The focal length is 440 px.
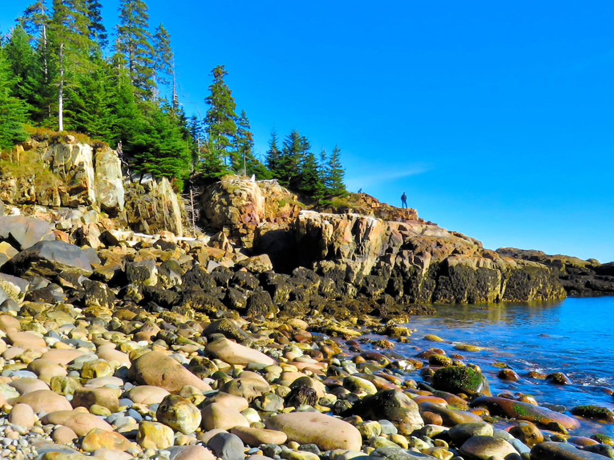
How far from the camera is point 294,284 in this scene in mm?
21913

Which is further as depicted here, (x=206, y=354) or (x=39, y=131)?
(x=39, y=131)

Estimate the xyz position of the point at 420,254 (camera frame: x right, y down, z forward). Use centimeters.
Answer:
(713, 178, 2934)

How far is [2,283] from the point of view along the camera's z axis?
12481mm

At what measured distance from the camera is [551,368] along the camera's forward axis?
12185mm

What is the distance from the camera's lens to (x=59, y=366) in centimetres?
604

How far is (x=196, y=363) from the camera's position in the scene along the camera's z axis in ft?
25.6

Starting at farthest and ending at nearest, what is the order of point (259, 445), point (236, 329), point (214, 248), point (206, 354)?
point (214, 248) → point (236, 329) → point (206, 354) → point (259, 445)

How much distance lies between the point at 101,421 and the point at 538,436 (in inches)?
245

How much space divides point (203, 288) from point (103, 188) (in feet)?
50.7

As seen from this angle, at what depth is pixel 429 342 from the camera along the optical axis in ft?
48.5

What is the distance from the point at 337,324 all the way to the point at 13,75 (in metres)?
32.5

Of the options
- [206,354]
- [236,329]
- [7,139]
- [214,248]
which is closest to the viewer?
[206,354]

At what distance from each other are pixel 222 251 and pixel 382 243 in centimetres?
1099

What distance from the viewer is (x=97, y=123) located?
32.0 metres

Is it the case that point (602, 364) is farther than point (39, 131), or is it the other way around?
point (39, 131)

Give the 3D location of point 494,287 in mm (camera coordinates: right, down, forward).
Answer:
(12485, 4122, 31071)

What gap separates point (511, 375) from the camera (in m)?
10.7

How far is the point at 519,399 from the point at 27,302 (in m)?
12.8

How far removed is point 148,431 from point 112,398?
124 centimetres

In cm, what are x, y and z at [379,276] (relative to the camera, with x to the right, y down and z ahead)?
(429, 302, 2734)

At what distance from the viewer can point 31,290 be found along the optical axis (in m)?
13.4

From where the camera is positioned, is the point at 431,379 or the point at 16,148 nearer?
the point at 431,379
